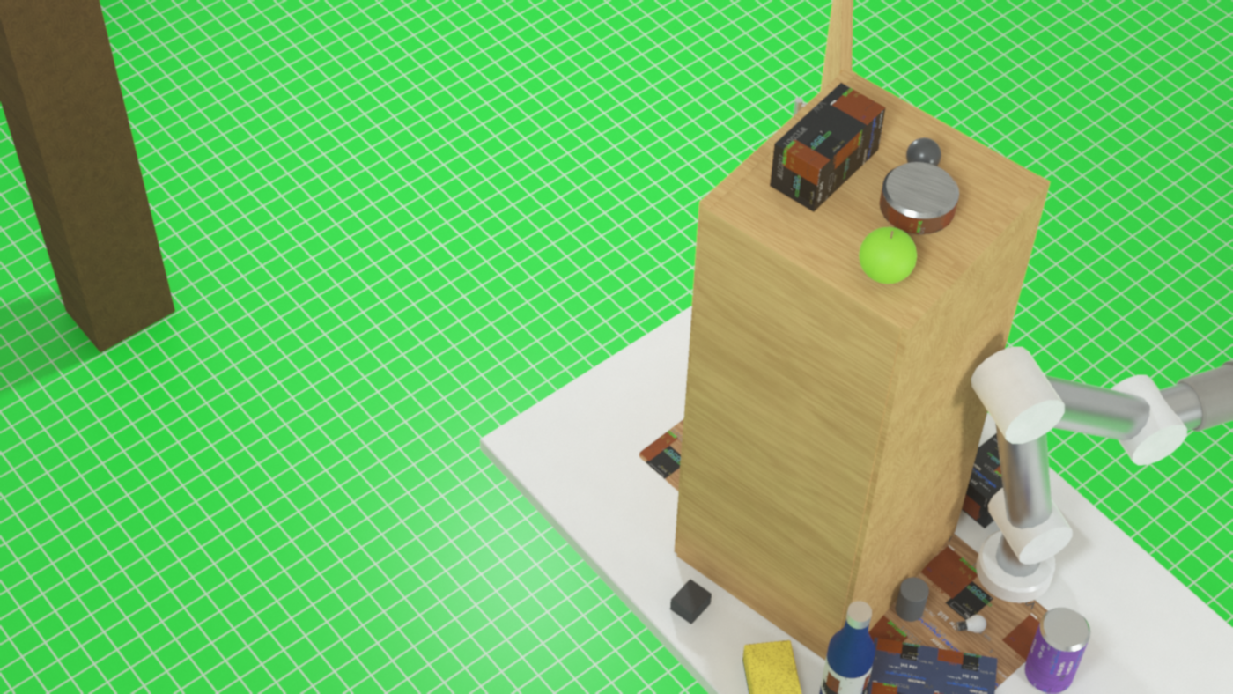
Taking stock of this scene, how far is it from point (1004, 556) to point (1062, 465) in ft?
3.434

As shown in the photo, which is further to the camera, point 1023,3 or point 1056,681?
point 1023,3

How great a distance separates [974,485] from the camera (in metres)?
2.824

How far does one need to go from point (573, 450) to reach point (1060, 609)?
735 millimetres

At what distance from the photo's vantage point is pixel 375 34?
14.583 feet

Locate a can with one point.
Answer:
(919, 198)

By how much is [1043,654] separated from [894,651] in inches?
7.87

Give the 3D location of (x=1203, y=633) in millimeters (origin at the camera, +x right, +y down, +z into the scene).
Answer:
(805, 393, 2759)

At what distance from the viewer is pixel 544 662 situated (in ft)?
11.407

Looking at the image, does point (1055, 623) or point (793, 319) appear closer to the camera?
point (793, 319)

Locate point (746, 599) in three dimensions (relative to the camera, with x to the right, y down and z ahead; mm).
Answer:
(178, 347, 2764)

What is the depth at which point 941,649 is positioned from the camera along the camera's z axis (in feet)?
8.908

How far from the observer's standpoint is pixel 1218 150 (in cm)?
426.9

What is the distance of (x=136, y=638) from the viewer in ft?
11.458

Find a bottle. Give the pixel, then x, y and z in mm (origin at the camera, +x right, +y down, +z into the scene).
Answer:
(850, 654), at (296, 390, 2546)

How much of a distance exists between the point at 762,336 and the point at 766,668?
55.2 cm

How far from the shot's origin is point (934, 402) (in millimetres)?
2391

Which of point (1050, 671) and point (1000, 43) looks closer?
point (1050, 671)

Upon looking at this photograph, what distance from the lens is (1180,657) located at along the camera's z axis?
8.974 ft
